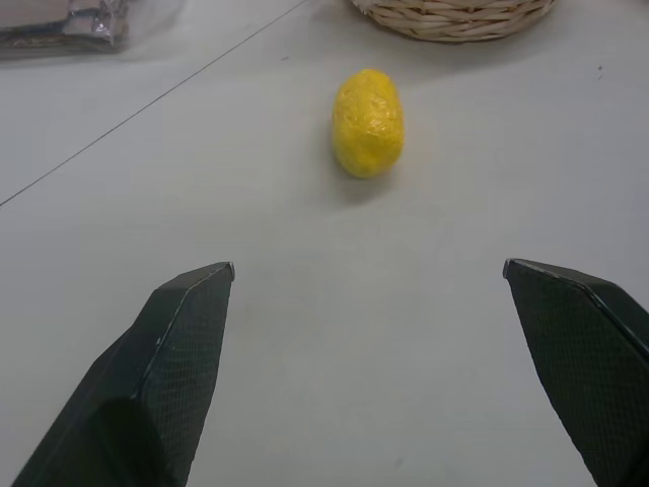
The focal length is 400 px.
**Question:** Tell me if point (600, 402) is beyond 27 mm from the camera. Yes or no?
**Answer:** yes

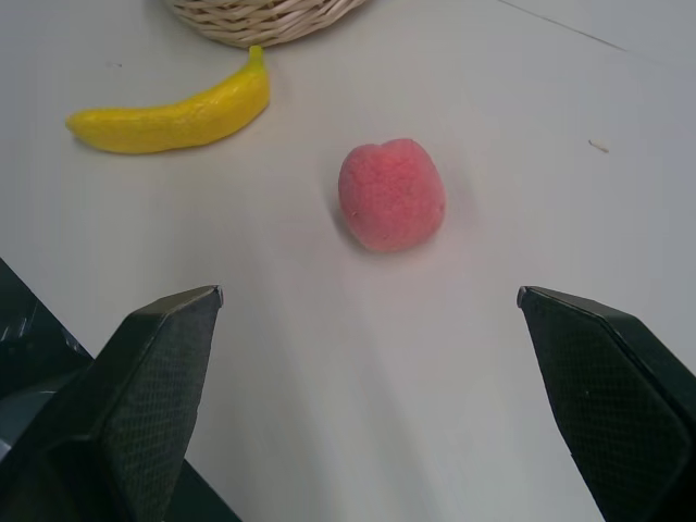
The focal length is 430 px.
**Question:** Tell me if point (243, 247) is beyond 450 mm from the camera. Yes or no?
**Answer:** no

